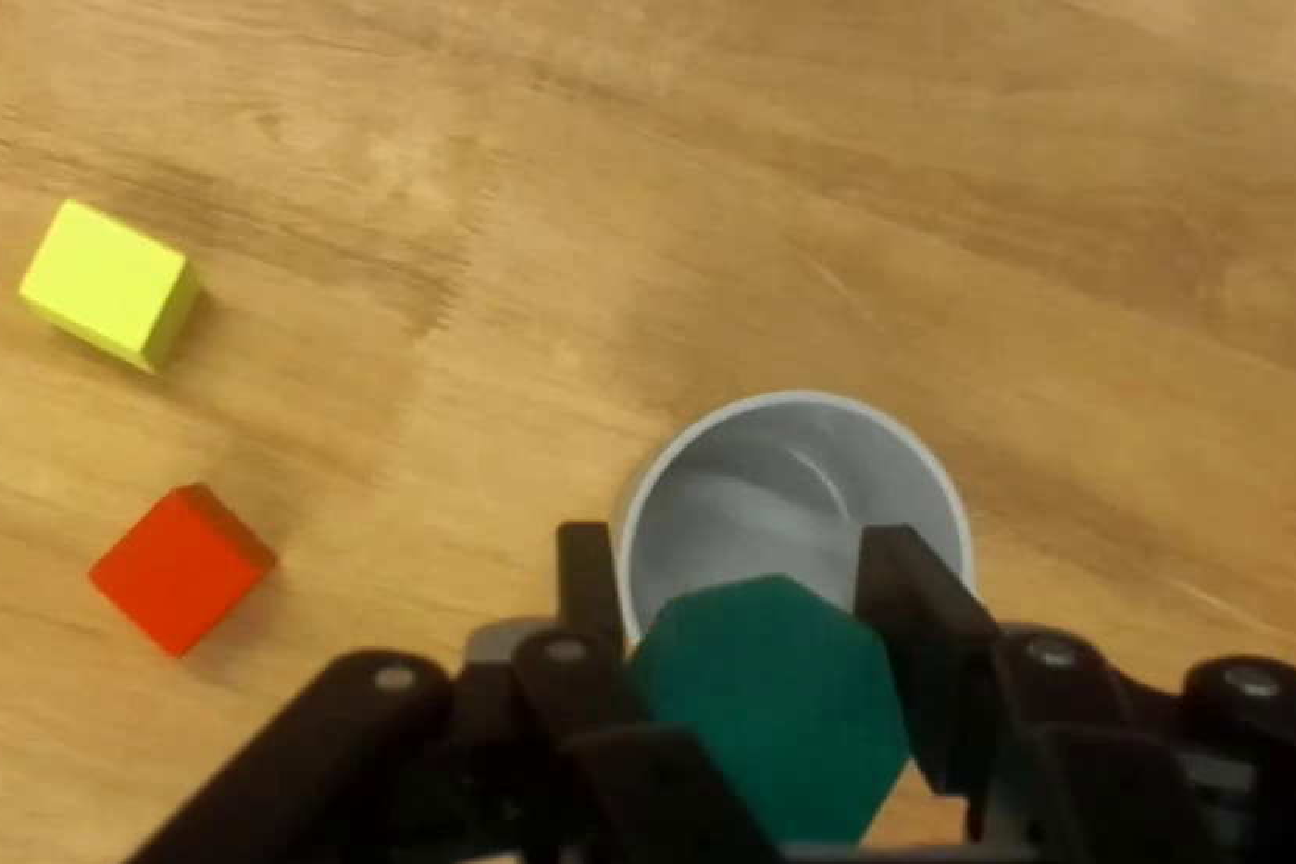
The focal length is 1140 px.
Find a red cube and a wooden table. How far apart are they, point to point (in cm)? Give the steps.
Red cube: at (176, 569), depth ≈ 29.5 cm
Wooden table: at (398, 87), depth ≈ 32.1 cm
Offset in the image plane ≈ 14.4 cm
Depth offset = 32.1 - 29.5 = 2.6 cm
Total distance = √(offset in the image plane² + depth offset²) = √(14.4² + 2.6²) = 14.6 cm
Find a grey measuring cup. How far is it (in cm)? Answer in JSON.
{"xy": [757, 505], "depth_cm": 32.6}
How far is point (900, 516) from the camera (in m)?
0.299
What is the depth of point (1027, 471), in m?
0.339
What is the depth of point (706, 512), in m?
0.325
